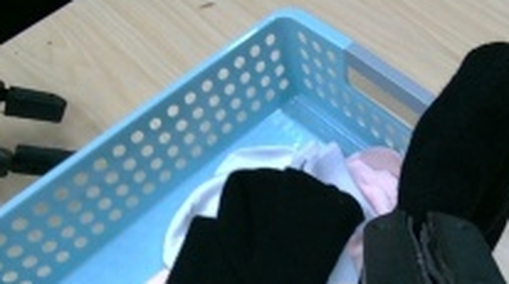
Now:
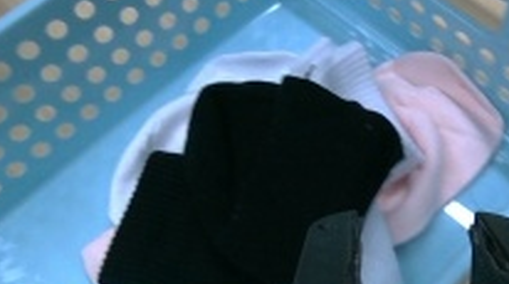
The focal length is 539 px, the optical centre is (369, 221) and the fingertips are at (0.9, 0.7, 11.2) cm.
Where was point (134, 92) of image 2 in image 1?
[178, 174]
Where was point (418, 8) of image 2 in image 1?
[376, 119]
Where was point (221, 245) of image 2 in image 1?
[246, 277]
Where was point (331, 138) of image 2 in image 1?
[318, 208]
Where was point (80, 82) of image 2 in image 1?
[146, 169]
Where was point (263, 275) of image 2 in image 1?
out of view
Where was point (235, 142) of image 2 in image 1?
[253, 209]
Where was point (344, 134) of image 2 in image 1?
[326, 206]
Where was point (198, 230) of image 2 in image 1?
[229, 268]
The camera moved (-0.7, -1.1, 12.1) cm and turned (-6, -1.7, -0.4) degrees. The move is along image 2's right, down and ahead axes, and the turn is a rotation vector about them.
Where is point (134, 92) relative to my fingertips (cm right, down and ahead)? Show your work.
Match in image 1: (178, 174)
Lens distortion: small
Corrected for the turn = (178, 174) rotated by (6, 1.7, 0.4) degrees = (194, 116)
Parallax in x = 194 - 134 = 60 px
Pixels from centre = 194 - 369 = -175 px
Depth = (focal length · move right - pixels from centre · move ahead) / parallax = (539 · (-0.7) - (-175) · 12.1) / 60 = (-377.3 - (-2117.5)) / 60 = 1740.2 / 60 = 29.0 cm
Right of the camera = (x - centre x) · depth / focal length = (134 - 369) · 29.0 / 539 = -12.6 cm
Down from the camera = (y - centre y) · depth / focal length = (92 - 221) · 29.0 / 539 = -6.9 cm
Offset = (right, down, depth) - fingertips = (-12.6, -6.9, 29.0) - (0.9, 0.7, 11.2) = (-13.5, -7.6, 17.8) cm
If I closed now, would that point be between the fingertips? no
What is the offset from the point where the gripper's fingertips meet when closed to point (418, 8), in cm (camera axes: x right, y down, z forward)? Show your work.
Match in image 1: (376, 119)
Lens distortion: small
Corrected for the turn = (376, 119) rotated by (6, 1.7, 0.4) degrees = (393, 59)
Parallax in y = 59 - 8 = 51 px
Pixels from centre = 59 - 221 = -162 px
Depth = (focal length · move down - pixels from centre · move ahead) / parallax = (539 · (-1.1) - (-162) · 12.1) / 51 = (-592.9 - (-1960.2)) / 51 = 1367.3 / 51 = 26.8 cm
Right of the camera = (x - centre x) · depth / focal length = (418 - 369) · 26.8 / 539 = 2.4 cm
Down from the camera = (y - centre y) · depth / focal length = (8 - 221) · 26.8 / 539 = -10.6 cm
Offset = (right, down, depth) - fingertips = (2.4, -10.6, 26.8) - (0.9, 0.7, 11.2) = (1.5, -11.3, 15.6) cm
If I closed now, would that point be between the fingertips? no
